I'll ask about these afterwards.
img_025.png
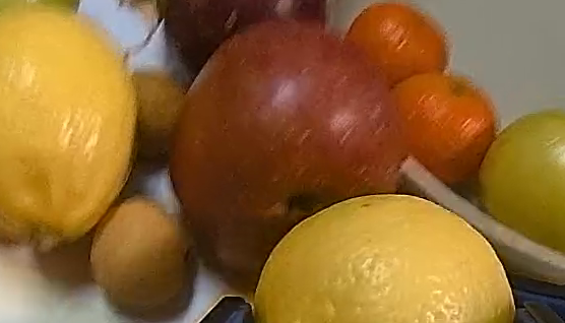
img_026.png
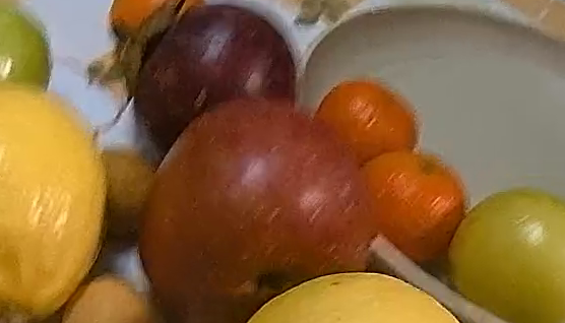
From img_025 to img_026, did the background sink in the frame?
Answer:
yes
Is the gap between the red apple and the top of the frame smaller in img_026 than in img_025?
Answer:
no
